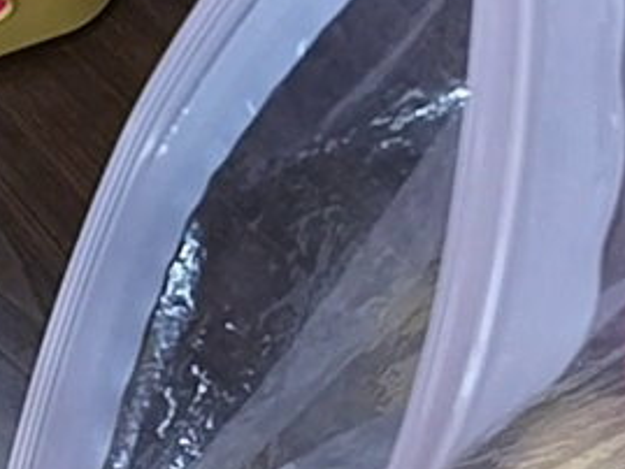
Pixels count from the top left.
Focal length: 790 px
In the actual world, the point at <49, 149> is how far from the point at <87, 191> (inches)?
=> Around 1.1 in
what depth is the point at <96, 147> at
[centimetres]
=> Around 36.5 cm
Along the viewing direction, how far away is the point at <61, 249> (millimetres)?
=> Around 356 mm
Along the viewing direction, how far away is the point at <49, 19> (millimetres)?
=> Around 338 mm
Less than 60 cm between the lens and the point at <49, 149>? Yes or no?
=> Yes
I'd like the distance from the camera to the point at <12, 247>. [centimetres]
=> Around 35.6 cm
